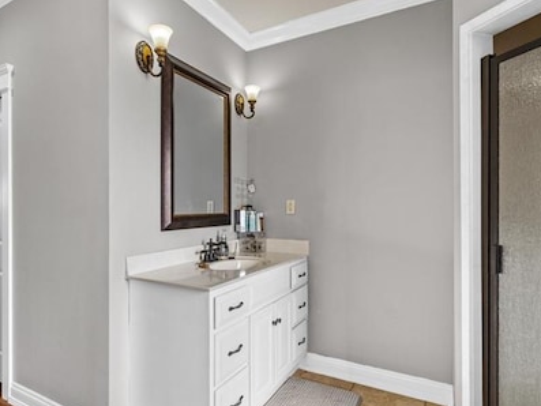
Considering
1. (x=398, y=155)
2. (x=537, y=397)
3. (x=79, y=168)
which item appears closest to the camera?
(x=537, y=397)

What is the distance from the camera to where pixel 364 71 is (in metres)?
2.76

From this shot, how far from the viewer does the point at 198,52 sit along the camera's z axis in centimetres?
259

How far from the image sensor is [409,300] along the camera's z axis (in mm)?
2642

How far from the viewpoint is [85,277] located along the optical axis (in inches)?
75.5

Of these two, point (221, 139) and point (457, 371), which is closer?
point (457, 371)

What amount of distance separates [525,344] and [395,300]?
1.04 m

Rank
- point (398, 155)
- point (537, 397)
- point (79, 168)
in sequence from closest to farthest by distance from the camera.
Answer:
point (537, 397)
point (79, 168)
point (398, 155)

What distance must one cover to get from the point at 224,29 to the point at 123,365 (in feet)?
7.83

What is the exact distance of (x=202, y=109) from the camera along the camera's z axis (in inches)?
103

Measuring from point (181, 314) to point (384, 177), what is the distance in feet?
5.38

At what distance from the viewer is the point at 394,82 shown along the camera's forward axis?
2667 millimetres

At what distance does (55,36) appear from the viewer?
2066 millimetres

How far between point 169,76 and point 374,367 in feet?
7.75

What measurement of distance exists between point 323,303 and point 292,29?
210 centimetres

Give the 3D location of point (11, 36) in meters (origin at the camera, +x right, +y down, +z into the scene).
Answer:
(-1.65, -1.06, 2.28)

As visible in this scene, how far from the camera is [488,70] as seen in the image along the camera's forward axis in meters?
1.76

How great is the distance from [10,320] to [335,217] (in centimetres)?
227

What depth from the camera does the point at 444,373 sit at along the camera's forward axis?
101 inches

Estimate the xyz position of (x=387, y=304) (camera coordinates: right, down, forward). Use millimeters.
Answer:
(782, 692, 2707)

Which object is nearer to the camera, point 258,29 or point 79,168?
point 79,168

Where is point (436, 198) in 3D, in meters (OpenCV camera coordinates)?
(1.04, -0.03, 2.55)

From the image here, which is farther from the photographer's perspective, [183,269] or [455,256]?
[183,269]
